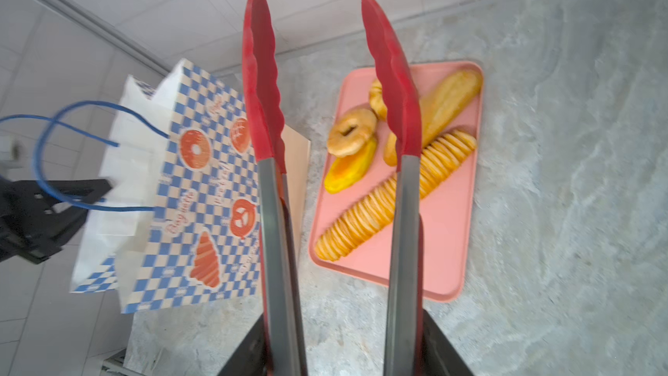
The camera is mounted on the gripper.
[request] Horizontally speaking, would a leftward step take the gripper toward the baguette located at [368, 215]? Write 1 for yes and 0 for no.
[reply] 0
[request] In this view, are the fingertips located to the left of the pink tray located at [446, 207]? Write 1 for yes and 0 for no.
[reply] 1
